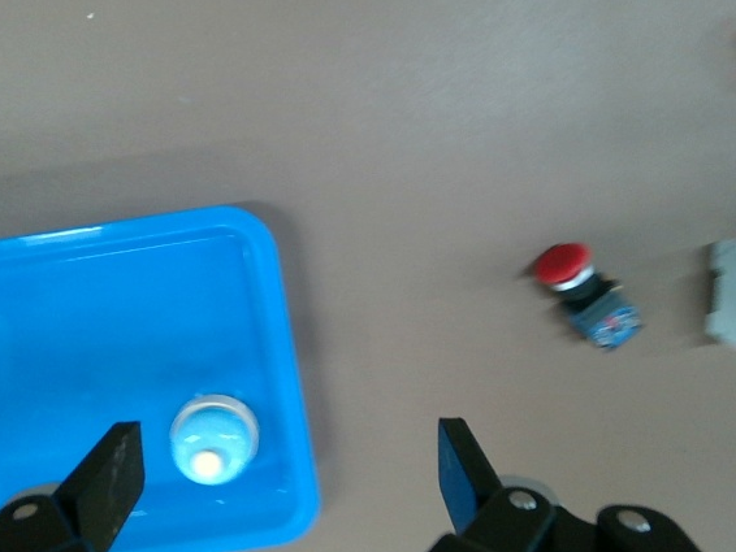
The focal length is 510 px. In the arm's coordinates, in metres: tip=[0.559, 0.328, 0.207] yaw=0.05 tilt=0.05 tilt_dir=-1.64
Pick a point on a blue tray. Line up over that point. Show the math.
Blue tray: at (47, 338)
Going straight down, the gripper lands at: (307, 278)
Offset right in the image: about -0.195 m
Offset up in the image: about -0.042 m
Image right, in the arm's axes = (cos(yaw), sin(yaw)) = (cos(0.05), sin(0.05)) = (0.999, 0.050)
Image up, in the arm's axes = (-sin(yaw), cos(yaw)) = (-0.050, 0.999)
Move = offset right * image right + offset up * image up = -0.195 * (0.999, 0.050) + (-0.042) * (-0.050, 0.999) = (-0.193, -0.052) m
New position = tip + move = (0.559, 0.328) + (-0.193, -0.052) = (0.366, 0.276) m
Distance to move = sqrt((-0.193)^2 + (-0.052)^2) = 0.200 m
Lined up before moving (within 0.02 m)? 0.200 >= 0.02, so no
